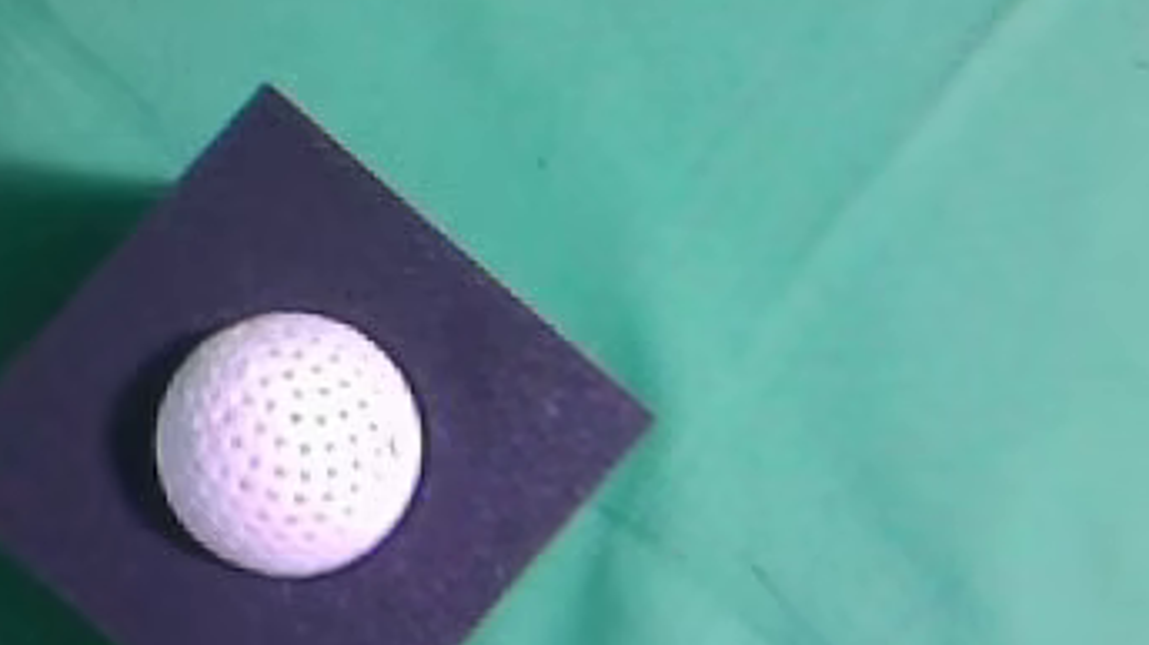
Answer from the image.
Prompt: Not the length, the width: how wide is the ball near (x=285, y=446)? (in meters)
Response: 0.040 m

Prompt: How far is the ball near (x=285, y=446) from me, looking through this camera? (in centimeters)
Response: 23.9 cm

